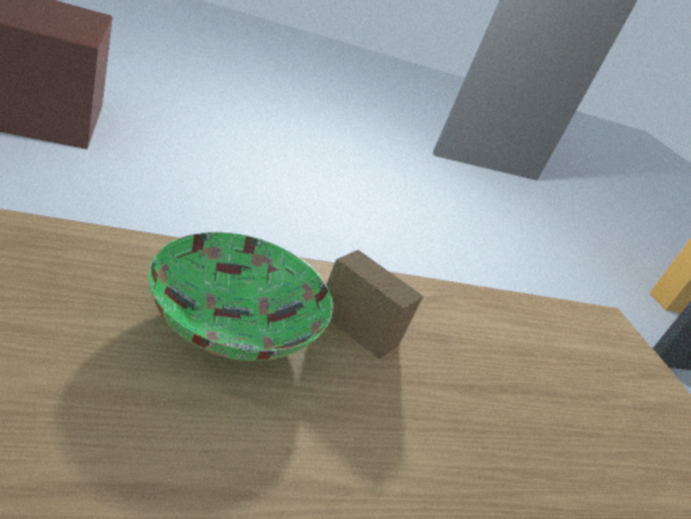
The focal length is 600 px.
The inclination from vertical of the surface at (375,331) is 0°.
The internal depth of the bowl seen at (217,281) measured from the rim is 6.4 cm.
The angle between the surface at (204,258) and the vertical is 43°.
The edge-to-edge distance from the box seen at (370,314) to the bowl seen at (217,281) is 2.2 cm.
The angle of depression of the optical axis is 31°.
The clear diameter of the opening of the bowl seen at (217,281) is 22.9 cm.
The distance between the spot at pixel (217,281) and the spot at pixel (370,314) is 21.5 cm.
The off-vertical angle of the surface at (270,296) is 55°.
